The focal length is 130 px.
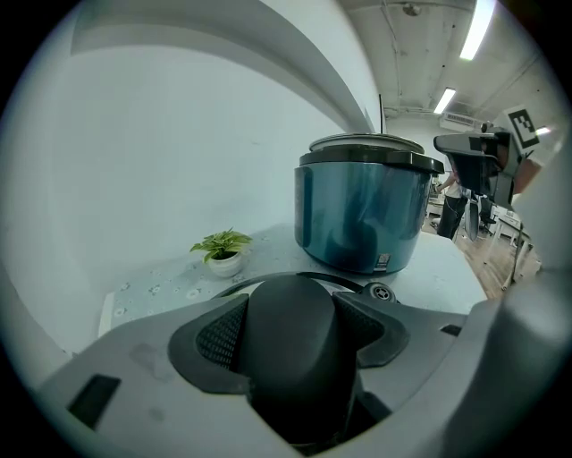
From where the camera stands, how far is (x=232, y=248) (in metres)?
0.212

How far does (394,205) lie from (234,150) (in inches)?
16.53

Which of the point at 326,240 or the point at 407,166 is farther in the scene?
the point at 326,240

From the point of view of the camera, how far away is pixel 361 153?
132 millimetres

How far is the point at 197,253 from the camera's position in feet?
1.030

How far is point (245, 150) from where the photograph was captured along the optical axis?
0.387m

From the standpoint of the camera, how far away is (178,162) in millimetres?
254

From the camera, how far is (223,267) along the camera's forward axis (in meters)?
0.208

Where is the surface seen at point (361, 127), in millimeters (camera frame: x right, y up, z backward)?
(773, 1062, -1116)

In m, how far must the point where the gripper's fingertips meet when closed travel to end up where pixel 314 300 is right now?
0.020

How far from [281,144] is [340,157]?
0.441 m

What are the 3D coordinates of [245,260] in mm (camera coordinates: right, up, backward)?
(-92, -69, -282)

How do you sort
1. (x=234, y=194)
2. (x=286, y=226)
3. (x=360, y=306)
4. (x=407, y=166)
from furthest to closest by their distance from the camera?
(x=286, y=226) > (x=234, y=194) > (x=407, y=166) > (x=360, y=306)

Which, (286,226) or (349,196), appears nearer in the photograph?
(349,196)

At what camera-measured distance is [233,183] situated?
1.274 ft

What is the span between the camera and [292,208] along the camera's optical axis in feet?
2.105

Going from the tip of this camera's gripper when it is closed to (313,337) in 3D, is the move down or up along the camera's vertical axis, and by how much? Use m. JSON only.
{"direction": "down", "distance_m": 0.018}

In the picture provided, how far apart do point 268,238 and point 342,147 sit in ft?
0.988

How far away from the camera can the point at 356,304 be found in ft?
0.265

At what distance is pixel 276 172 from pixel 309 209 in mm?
366

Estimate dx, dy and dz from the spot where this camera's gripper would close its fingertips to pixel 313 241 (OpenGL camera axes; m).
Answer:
(0.035, 0.033, -0.112)

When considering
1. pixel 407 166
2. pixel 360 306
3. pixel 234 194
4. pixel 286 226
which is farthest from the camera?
pixel 286 226

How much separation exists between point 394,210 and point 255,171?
42.1 centimetres

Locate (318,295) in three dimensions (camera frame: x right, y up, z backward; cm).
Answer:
(2.4, -5.1, -9.6)

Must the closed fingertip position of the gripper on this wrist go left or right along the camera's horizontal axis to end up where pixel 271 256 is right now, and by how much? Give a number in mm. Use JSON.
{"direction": "left", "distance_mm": 44}

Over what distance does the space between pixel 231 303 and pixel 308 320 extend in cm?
5.5

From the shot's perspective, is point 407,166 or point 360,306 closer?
point 360,306
